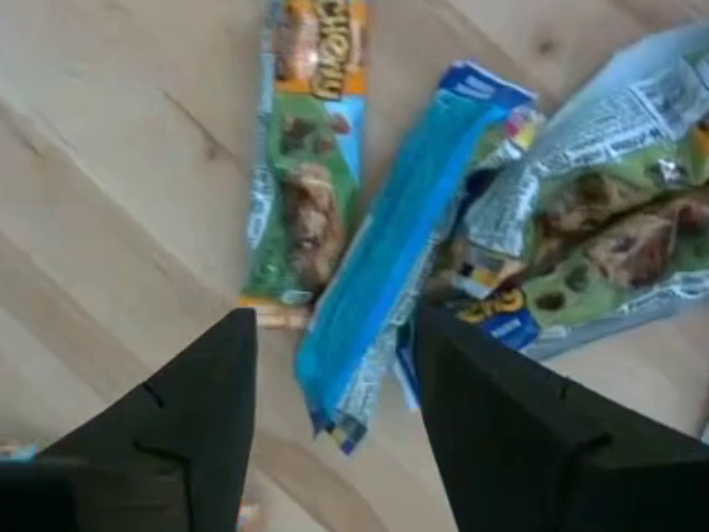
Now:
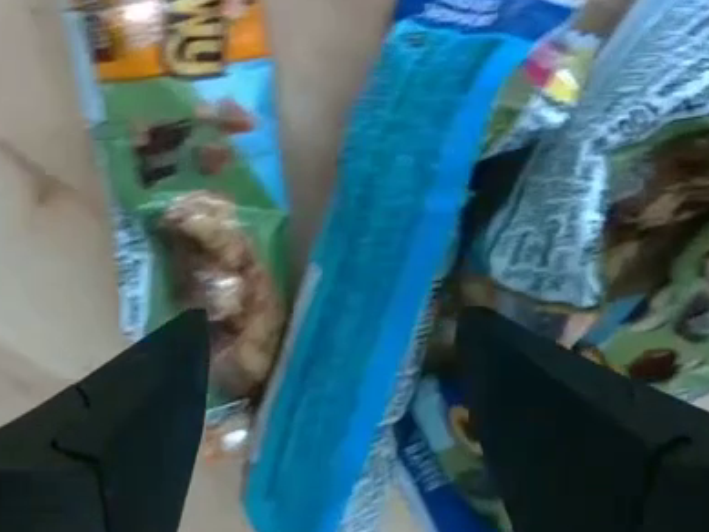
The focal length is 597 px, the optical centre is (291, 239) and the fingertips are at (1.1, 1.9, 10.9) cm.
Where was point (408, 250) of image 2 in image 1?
[425, 205]
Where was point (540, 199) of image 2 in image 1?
[501, 196]
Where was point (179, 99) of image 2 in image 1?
[315, 108]
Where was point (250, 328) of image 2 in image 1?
[325, 246]
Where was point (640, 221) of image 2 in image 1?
[560, 225]
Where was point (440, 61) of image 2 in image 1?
[456, 112]
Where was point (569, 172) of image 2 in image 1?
[517, 182]
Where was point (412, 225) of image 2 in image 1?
[427, 196]
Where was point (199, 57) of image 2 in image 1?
[329, 88]
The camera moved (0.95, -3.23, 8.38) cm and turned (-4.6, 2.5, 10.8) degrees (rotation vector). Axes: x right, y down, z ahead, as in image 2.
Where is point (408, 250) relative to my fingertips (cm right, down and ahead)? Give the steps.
In image 1: (425, 205)
Lens distortion: small
With the camera's turn undone = (425, 205) rotated by (4.6, -2.5, -10.8) degrees = (386, 135)
Disparity in y = 135 − 250 = -115 px
Pixels from centre = 135 − 239 = -104 px
Depth = (focal length × move down − pixels from centre × move ahead) ÷ disparity = (597 × (-3.23) − (-104) × 8.38) ÷ (-115) = (-1928.31 − (-871.52)) ÷ (-115) = -1056.79 ÷ (-115) = 9.2 cm
Right of the camera = (x − centre x) × depth ÷ focal length = (408 − 291) × 9.2 ÷ 597 = 1.8 cm
Down from the camera = (y − centre y) × depth ÷ focal length = (250 − 239) × 9.2 ÷ 597 = 0.2 cm
Offset = (right, down, depth) − fingertips = (1.8, 0.2, 9.2) − (1.1, 1.9, 10.9) = (0.7, -1.7, -1.7) cm
Between the fingers? no
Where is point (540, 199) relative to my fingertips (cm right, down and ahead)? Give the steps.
In image 1: (501, 196)
Lens distortion: small
With the camera's turn undone = (501, 196) rotated by (4.6, -2.5, -10.8) degrees = (458, 112)
Disparity in y = 112 − 199 = -87 px
Pixels from centre = 112 − 239 = -127 px
Depth = (focal length × move down − pixels from centre × move ahead) ÷ disparity = (597 × (-3.23) − (-127) × 8.38) ÷ (-87) = (-1928.31 − (-1064.26)) ÷ (-87) = -864.05 ÷ (-87) = 9.9 cm
Right of the camera = (x − centre x) × depth ÷ focal length = (540 − 291) × 9.9 ÷ 597 = 4.1 cm
Down from the camera = (y − centre y) × depth ÷ focal length = (199 − 239) × 9.9 ÷ 597 = -0.7 cm
Offset = (right, down, depth) − fingertips = (4.1, -0.7, 9.9) − (1.1, 1.9, 10.9) = (3.0, -2.6, -1.0) cm
Between the fingers? no
